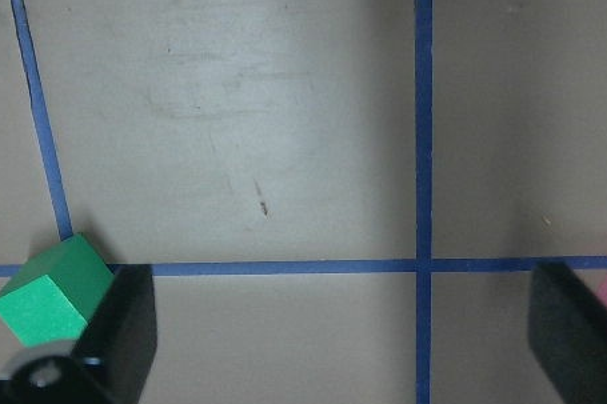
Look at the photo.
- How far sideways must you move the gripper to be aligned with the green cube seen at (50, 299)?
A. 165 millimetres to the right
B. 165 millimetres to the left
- B
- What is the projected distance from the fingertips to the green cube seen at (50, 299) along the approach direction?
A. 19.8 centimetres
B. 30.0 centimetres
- A
